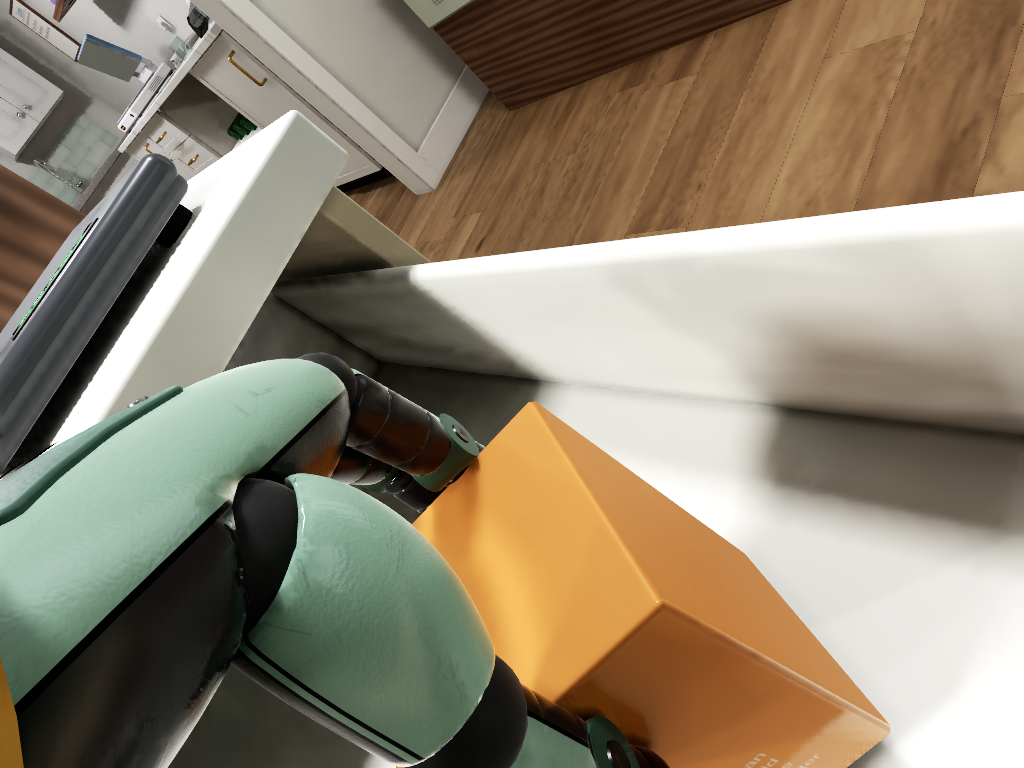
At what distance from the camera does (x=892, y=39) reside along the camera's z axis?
1.301m

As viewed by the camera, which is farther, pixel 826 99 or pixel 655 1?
pixel 655 1

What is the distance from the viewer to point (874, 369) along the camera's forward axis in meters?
0.194

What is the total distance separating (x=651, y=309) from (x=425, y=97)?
8.507 ft

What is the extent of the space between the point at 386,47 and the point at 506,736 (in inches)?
106.85

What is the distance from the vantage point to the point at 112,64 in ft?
12.324

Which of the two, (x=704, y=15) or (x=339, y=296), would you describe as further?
(x=704, y=15)

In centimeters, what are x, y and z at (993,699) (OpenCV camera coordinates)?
(12.5, 8.2, 16.8)

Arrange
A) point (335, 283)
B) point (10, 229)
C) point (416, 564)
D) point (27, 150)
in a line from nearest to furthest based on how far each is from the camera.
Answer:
1. point (416, 564)
2. point (335, 283)
3. point (10, 229)
4. point (27, 150)

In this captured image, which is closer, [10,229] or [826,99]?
[10,229]

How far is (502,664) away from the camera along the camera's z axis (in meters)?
0.093

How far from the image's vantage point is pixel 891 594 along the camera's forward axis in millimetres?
195

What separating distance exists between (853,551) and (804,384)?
0.186 ft

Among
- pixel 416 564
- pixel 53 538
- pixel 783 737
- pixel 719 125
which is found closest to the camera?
pixel 53 538

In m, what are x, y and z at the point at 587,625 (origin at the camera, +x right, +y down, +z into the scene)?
(0.012, 0.040, 0.106)

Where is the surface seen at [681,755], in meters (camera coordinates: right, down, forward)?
(0.033, 0.073, 0.127)

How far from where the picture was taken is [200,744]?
1.367 ft

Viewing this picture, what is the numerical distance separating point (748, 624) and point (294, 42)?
8.247ft

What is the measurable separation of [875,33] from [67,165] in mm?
5664

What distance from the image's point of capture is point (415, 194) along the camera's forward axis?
270.8 cm

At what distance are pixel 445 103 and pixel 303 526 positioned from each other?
2.766 m

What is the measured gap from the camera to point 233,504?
0.074 metres

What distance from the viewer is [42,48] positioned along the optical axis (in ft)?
15.431
